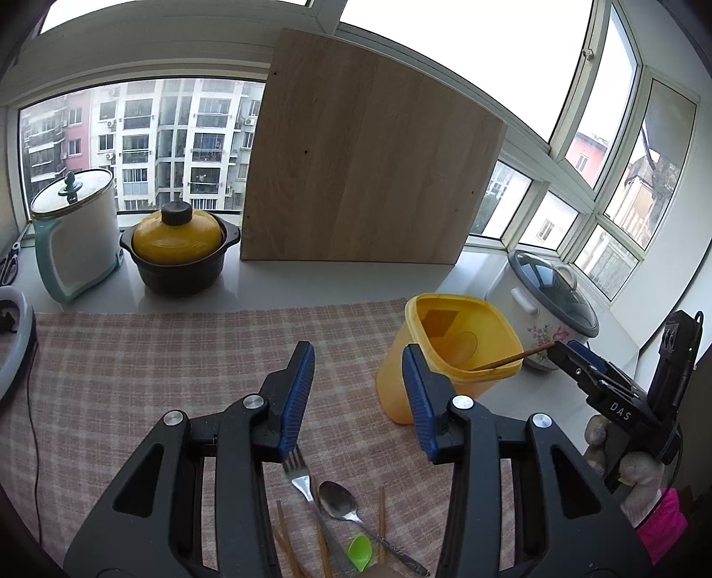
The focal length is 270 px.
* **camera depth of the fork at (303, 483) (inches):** 8.8
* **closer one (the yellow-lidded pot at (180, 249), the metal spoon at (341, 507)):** metal spoon
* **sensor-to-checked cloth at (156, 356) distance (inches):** 10.7
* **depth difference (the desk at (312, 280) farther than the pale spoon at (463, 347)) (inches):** 5.1
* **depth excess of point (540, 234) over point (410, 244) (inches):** 21.0
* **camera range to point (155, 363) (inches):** 10.4
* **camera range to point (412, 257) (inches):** 25.6
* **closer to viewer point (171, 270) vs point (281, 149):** point (171, 270)
